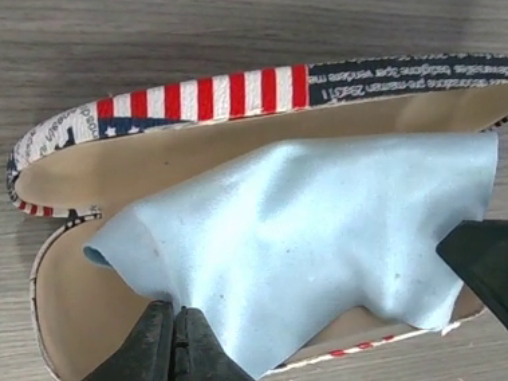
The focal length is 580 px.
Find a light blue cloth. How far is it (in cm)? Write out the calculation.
Pixel: (292, 238)
Endpoints: (277, 144), (325, 324)
Apparent size = sqrt((325 - 277)^2 + (324 - 144)^2) = 186 px
True size: about 5.5 cm
Depth = focal length * true size / apparent size = 580 * 5.5 / 186 = 17.2 cm
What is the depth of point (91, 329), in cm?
17.1
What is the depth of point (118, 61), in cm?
17.4
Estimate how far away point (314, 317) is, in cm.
17.2
